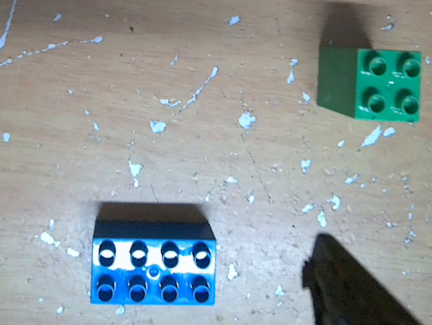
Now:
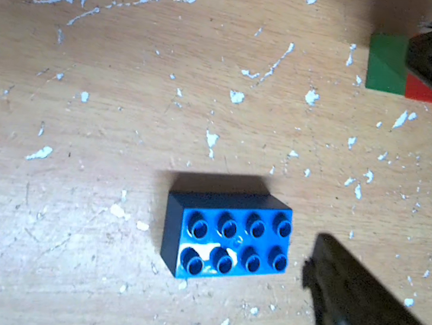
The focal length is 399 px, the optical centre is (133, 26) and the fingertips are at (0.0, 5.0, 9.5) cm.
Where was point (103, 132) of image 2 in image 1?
[26, 167]
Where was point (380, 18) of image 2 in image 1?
[327, 27]
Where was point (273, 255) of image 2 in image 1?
[194, 286]
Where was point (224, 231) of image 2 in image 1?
[135, 261]
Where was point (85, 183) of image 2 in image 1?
[14, 213]
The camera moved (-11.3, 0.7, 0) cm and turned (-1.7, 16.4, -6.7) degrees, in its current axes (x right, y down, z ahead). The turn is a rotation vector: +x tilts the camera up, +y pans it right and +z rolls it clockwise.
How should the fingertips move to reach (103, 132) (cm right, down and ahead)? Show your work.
In image 1: (26, 167)
Lens distortion: small
With the camera's turn undone = (26, 167) rotated by (1.7, -16.4, 6.7) degrees = (-127, 150)
Parallax in x = -127 - 103 = -230 px
Pixels from centre = -127 - 133 = -260 px
Depth = (focal length * move right - pixels from centre * move ahead) / parallax = (399 * (-11.3) - (-260) * 0) / (-230) = (-4508.7 - 0) / (-230) = -4508.7 / (-230) = 19.6 cm
Right of the camera ≈ -1.5 cm
Down from the camera ≈ 4.9 cm
From the fingertips = (right, down, depth) - fingertips = (-1.5, 4.9, 19.6) - (0.0, 5.0, 9.5) = (-1.5, -0.1, 10.1) cm
Would closing now pinch that exact spot? no
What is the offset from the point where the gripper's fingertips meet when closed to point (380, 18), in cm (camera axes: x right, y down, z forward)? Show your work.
In image 1: (327, 27)
Lens distortion: small
With the camera's turn undone = (327, 27) rotated by (1.7, -16.4, 6.7) degrees = (200, 30)
Parallax in x = 200 - 380 = -180 px
Pixels from centre = 200 - 133 = 67 px
Depth = (focal length * move right - pixels from centre * move ahead) / parallax = (399 * (-11.3) - 67 * 0) / (-180) = (-4508.7 - 0) / (-180) = -4508.7 / (-180) = 25.0 cm
Right of the camera = (x - centre x) * depth / focal length = (380 - 133) * 25.0 / 399 = 15.5 cm
Down from the camera = (y - centre y) * depth / focal length = (18 - 26) * 25.0 / 399 = -0.5 cm
From the fingertips = (right, down, depth) - fingertips = (15.5, -0.5, 25.0) - (0.0, 5.0, 9.5) = (15.5, -5.5, 15.5) cm
Would closing now pinch that exact spot? no
